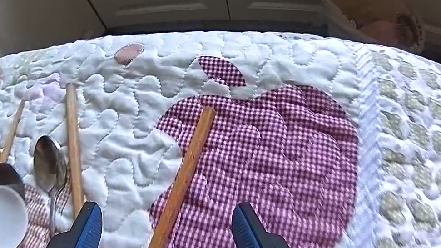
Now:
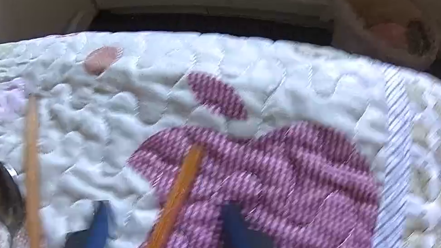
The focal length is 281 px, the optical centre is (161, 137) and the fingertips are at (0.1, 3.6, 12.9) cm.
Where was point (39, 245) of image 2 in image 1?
[80, 201]
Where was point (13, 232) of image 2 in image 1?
[53, 196]
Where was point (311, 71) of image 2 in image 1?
[292, 48]
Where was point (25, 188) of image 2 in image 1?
[67, 157]
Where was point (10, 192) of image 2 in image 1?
[56, 160]
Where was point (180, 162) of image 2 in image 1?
[196, 121]
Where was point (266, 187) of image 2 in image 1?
[264, 132]
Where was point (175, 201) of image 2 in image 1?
[193, 150]
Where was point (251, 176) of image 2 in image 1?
[252, 125]
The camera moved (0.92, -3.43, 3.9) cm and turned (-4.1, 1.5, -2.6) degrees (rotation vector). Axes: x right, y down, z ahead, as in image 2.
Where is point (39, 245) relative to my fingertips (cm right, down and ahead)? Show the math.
Same point in image 1: (80, 201)
Lens distortion: too large to triangulate
Depth by eye ~ 13.7 cm
Right of the camera ~ -6.8 cm
Down from the camera ~ 6.0 cm
Offset = (right, down, depth) - fingertips = (-6.8, 6.0, 13.7) - (0.1, 3.6, 12.9) = (-6.9, 2.4, 0.8) cm
Would closing now pinch that exact spot? no
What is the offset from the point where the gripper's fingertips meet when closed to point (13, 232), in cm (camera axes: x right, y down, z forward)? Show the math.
Same point in image 1: (53, 196)
Lens distortion: too large to triangulate
Depth by eye ~ 14.8 cm
Right of the camera ~ -9.1 cm
Down from the camera ~ 5.8 cm
Offset = (right, down, depth) - fingertips = (-9.1, 5.8, 14.8) - (0.1, 3.6, 12.9) = (-9.2, 2.2, 1.9) cm
Would closing now pinch that exact spot? no
